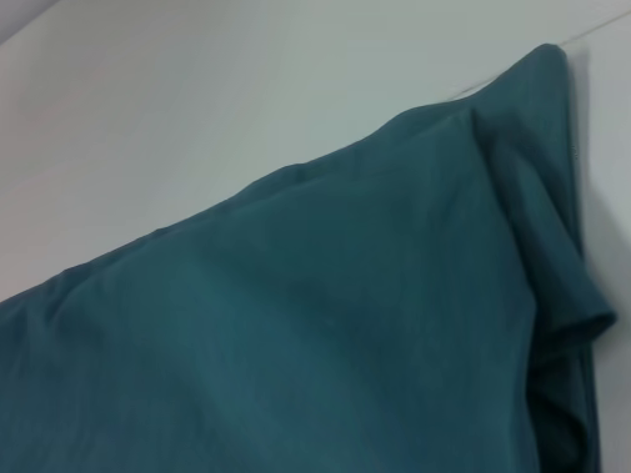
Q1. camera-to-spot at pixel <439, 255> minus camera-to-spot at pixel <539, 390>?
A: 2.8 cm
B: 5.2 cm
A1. B

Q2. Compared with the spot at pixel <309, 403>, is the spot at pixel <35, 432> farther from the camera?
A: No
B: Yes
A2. B

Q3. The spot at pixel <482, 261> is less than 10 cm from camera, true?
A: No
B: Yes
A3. A

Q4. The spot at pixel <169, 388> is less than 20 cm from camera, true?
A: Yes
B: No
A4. B

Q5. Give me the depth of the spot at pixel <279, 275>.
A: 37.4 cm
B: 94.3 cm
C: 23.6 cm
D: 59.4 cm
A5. A

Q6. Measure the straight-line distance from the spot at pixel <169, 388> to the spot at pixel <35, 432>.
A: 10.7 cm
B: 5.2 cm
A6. A

